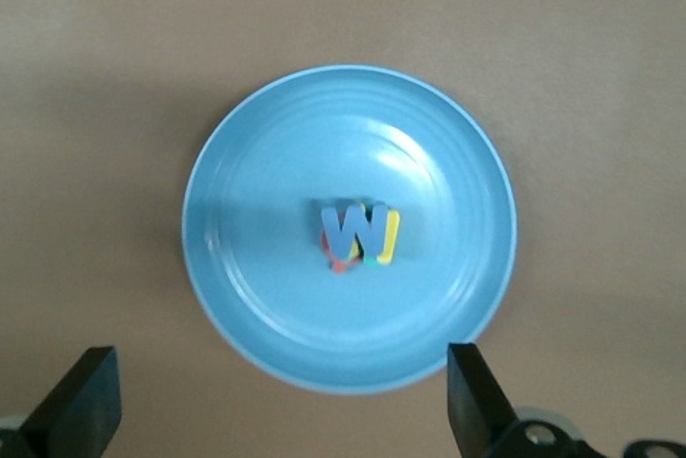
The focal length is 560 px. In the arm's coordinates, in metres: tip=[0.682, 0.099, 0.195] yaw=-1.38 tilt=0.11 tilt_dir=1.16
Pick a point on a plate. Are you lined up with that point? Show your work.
Plate: pixel (289, 133)
Going straight down, the gripper lands at: (326, 234)
Error right in the image ≈ -0.023 m
Error up in the image ≈ 0.059 m
Image right, in the arm's axes = (cos(yaw), sin(yaw)) = (cos(-1.38), sin(-1.38)) = (0.190, -0.982)
Image up, in the arm's axes = (-sin(yaw), cos(yaw)) = (0.982, 0.190)
Move = error right × image right + error up × image up = -0.023 × (0.190, -0.982) + 0.059 × (0.982, 0.190) = (0.054, 0.034) m
Goal = tip + move = (0.682, 0.099) + (0.054, 0.034) = (0.736, 0.133) m
Length of the move = √(0.054² + 0.034²) = 0.064 m
Lined up (within 0.02 m)? 0.064 ≥ 0.02, so no
